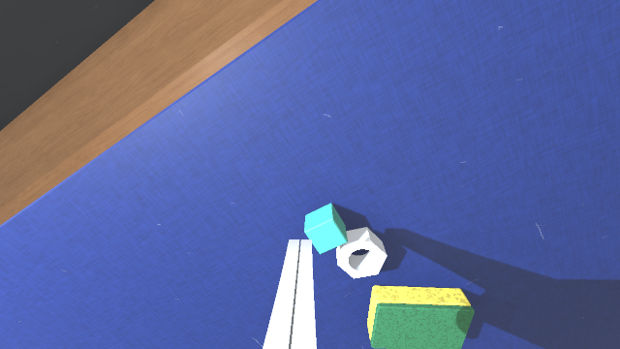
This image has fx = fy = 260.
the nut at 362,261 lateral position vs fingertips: Right 5.5 cm
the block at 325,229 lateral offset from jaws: Right 1.8 cm
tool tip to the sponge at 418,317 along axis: 3.2 cm
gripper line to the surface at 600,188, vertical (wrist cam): Up 1.0 cm
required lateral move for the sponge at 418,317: Right
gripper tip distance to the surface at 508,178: 18.4 cm
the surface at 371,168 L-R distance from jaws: Right 5.6 cm
